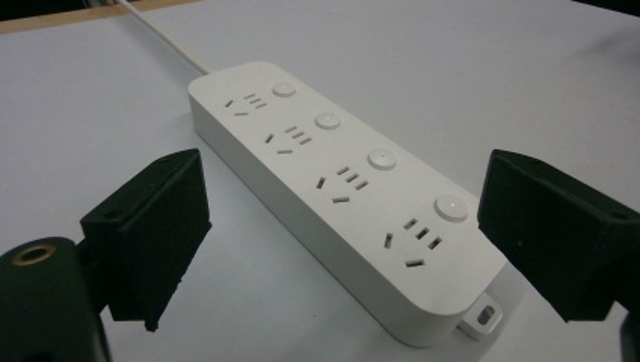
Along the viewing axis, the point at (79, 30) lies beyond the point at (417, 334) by two hundred eleven millimetres.
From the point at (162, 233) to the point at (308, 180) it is ninety-two millimetres.
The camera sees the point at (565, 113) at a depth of two hundred eighty-one millimetres.
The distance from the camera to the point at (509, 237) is eighty-seven millimetres.
